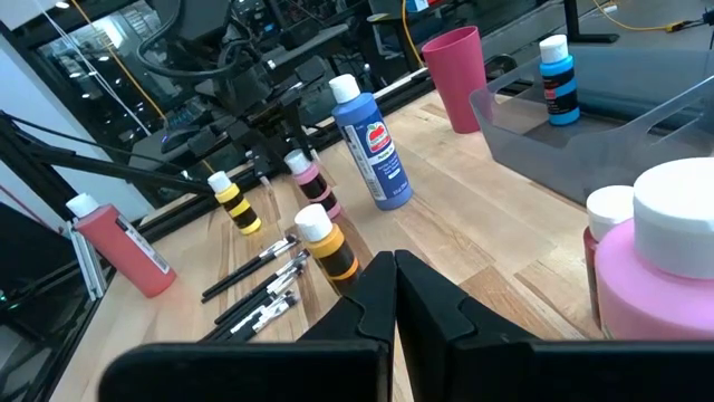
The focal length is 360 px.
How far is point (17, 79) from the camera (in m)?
2.797
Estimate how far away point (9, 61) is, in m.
2.765
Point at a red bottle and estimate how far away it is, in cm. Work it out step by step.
Position in the image: (103, 225)
Edges: (75, 196), (164, 290)
Size in the image = √((164 − 75)² + (290 − 196)²) = 129 px
True size ≈ 16.7 cm
Depth = focal length × true size / size in the image = 360 × 16.7 / 129 = 46.6 cm
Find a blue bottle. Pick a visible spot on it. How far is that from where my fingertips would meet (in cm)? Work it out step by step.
Where the fingertips would meet: at (400, 264), depth ≈ 10.9 cm
Blue bottle: at (355, 112), depth ≈ 38.5 cm
Forward = object depth − fingertip depth = 38.5 − 10.9 = 27.6 cm
Right of the fingertips ≈ -2.1 cm
Down from the fingertips ≈ -11.5 cm
Total distance = √(forward² + right² + down²) = √(27.6² + (-2.1)² + (-11.5)²) = 30.0 cm
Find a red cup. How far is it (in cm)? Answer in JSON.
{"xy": [452, 51], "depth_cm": 46.1}
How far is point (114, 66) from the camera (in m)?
3.227
